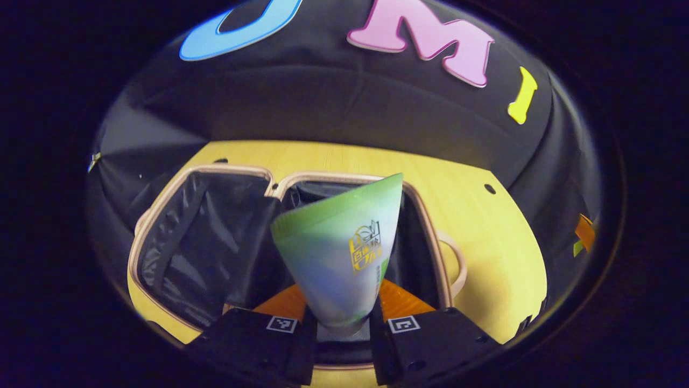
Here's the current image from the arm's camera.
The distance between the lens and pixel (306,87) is 28 cm.
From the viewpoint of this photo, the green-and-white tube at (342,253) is 6 cm away.
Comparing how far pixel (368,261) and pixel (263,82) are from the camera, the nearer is pixel (368,261).
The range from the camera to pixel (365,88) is 29 cm.
